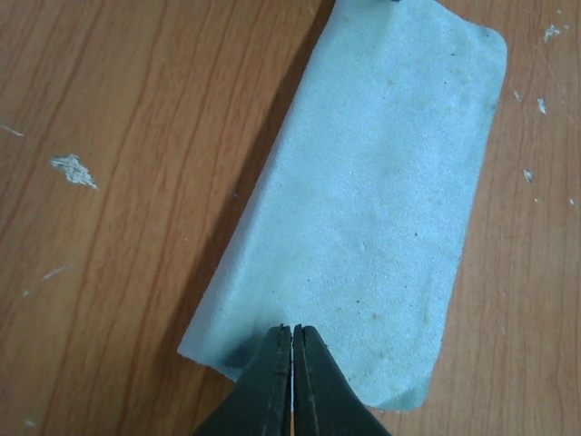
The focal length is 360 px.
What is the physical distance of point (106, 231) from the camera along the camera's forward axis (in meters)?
0.097

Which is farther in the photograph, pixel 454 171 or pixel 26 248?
pixel 454 171

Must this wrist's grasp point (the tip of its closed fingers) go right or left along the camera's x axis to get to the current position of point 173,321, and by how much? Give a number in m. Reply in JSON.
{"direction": "left", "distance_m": 0.033}

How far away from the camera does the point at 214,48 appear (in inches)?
4.38

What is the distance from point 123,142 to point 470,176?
0.376 feet

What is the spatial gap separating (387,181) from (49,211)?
0.100m

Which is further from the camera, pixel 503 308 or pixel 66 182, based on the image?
pixel 503 308

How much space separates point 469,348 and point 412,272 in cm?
3.2

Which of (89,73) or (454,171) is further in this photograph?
(454,171)

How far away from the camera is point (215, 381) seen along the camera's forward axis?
9.8 centimetres

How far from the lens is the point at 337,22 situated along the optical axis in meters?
0.118

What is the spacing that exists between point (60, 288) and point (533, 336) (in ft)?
0.493

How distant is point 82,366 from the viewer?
91mm

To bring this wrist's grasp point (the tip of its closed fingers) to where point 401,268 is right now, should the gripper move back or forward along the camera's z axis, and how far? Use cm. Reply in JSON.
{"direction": "forward", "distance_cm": 1.8}

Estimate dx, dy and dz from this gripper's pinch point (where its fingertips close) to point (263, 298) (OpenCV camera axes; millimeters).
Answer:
(-8, -13, 3)

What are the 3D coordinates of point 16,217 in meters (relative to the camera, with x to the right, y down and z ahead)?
(-0.072, 0.000, 0.093)

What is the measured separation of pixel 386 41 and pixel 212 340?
11.2 centimetres

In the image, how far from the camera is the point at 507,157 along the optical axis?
131 millimetres

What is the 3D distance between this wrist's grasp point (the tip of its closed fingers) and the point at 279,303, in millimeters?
13

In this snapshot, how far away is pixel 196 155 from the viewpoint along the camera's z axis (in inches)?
4.16

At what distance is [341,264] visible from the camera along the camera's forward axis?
109mm

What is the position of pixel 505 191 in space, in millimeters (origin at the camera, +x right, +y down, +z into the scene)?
(79, -10, 128)

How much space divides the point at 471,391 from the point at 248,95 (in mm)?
119

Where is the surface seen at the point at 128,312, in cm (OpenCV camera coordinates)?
(-4.3, 2.5, 9.6)

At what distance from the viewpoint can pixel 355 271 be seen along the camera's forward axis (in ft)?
0.360
